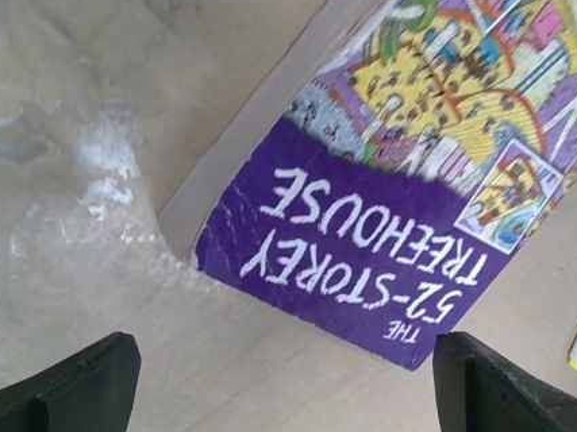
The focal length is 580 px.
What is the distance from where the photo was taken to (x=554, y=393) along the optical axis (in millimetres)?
98

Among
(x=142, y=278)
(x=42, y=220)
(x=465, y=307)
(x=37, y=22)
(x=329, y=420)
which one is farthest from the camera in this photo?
(x=329, y=420)

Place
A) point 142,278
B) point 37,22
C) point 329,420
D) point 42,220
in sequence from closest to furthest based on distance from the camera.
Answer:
point 37,22
point 42,220
point 142,278
point 329,420

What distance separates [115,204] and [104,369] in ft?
0.253

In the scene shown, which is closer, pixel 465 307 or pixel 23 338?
pixel 23 338

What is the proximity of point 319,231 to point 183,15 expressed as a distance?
0.078m

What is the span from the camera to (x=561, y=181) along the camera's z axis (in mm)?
231

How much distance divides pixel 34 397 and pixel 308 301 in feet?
0.387

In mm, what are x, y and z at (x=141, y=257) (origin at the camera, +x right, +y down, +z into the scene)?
(-50, 14, 200)

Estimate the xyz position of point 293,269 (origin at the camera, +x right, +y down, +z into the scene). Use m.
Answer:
(0.002, 0.018, 0.195)

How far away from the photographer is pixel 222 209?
0.567 ft

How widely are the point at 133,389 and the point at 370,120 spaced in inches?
4.12

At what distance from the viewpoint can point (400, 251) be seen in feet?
0.697

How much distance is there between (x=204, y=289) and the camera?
0.215 m

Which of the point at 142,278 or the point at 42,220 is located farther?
the point at 142,278

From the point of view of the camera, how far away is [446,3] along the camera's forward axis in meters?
0.173

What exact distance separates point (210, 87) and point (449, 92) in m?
0.077

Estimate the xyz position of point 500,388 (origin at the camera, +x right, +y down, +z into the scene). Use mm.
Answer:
(38, 31, 101)

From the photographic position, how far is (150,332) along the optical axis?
0.215 meters

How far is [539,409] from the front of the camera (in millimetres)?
89

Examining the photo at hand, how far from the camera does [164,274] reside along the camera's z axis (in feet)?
0.676

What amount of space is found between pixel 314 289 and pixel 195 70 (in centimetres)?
8.2

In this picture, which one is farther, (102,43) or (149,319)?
(149,319)
